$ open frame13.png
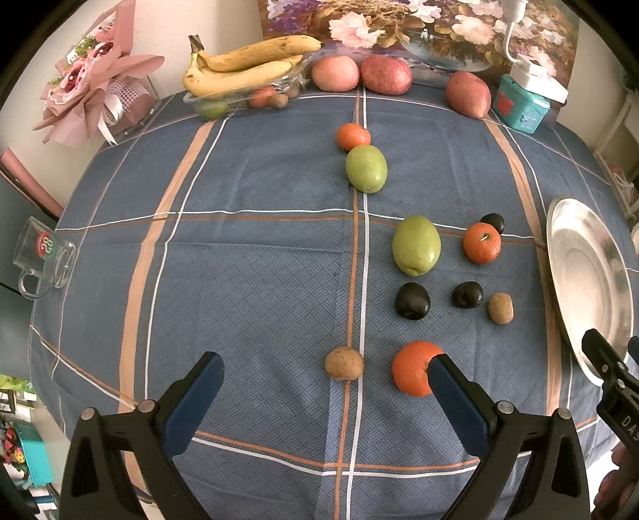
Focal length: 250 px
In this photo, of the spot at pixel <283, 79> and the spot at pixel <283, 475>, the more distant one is the spot at pixel <283, 79>.
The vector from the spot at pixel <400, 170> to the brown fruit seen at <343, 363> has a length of 20.0 centimeters.
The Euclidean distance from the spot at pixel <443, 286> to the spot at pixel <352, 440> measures 14.5 centimeters.
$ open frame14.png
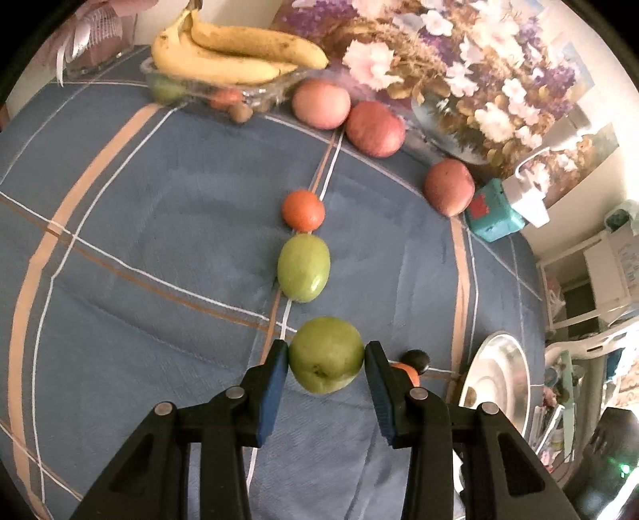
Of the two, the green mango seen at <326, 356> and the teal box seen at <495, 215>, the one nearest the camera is the green mango.
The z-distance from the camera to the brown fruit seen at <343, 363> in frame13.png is 16.0 centimeters.
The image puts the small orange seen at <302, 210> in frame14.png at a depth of 19.2 centimeters.
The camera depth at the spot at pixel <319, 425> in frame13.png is 16.1 centimeters.
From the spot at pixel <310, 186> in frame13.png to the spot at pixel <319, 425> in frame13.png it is 21.4 centimeters.
